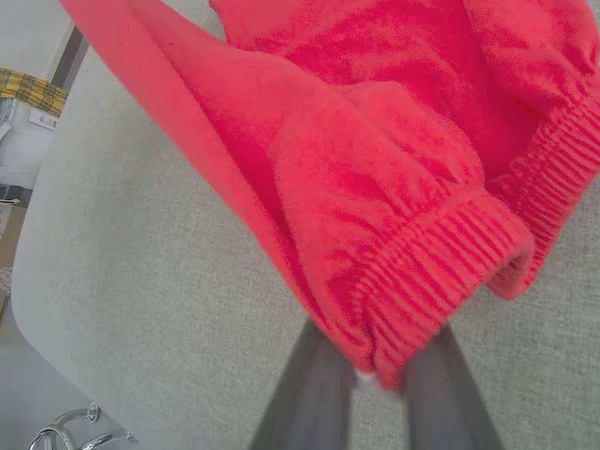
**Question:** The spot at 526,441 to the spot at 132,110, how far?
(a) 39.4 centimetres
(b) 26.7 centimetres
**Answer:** a

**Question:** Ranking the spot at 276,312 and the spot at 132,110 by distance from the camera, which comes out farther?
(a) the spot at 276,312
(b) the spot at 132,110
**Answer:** b

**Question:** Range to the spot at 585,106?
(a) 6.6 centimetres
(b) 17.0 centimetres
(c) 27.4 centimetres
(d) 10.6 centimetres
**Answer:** d

